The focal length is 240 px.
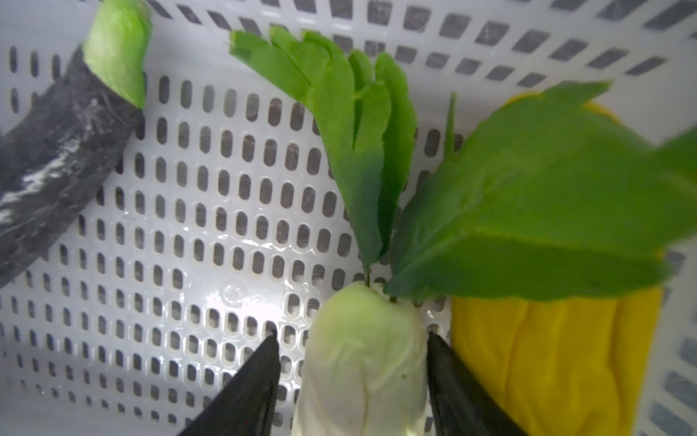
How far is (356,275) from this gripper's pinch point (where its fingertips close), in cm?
2.9

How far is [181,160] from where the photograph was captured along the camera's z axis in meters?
0.107

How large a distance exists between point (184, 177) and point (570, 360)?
14.8 cm

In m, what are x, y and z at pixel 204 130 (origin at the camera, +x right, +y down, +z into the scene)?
(-0.063, -0.031, 0.105)

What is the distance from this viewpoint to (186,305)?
12.1 cm

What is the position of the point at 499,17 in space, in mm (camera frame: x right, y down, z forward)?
(37, -46, 62)

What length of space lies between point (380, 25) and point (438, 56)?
0.85 inches

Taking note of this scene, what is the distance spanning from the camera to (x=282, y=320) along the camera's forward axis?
0.120 metres

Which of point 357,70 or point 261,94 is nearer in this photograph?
point 357,70

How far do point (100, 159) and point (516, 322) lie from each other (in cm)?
15.0

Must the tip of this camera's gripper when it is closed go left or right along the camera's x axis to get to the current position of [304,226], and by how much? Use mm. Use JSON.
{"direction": "left", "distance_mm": 20}

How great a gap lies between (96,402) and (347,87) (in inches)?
8.10

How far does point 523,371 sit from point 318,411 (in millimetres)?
61

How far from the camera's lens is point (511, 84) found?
85mm

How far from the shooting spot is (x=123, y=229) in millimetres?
115

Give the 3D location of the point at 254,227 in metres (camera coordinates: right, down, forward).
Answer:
(-0.045, 0.008, 0.111)

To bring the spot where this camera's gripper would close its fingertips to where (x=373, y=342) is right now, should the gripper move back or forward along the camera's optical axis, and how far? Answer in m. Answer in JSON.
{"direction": "back", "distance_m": 0.019}

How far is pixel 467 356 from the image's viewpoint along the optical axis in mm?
79

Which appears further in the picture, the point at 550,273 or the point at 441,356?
the point at 441,356

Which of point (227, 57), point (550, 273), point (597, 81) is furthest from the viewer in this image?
point (227, 57)

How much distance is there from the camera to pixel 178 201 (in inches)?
4.36

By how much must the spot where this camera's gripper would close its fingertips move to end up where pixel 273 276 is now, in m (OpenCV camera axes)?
(-0.036, -0.021, 0.021)

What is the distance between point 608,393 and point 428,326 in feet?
0.213

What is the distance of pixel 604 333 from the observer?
62 millimetres

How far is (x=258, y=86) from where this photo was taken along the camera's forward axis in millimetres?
100

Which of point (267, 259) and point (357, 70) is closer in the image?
point (357, 70)

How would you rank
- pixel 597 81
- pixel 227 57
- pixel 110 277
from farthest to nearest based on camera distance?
1. pixel 110 277
2. pixel 227 57
3. pixel 597 81
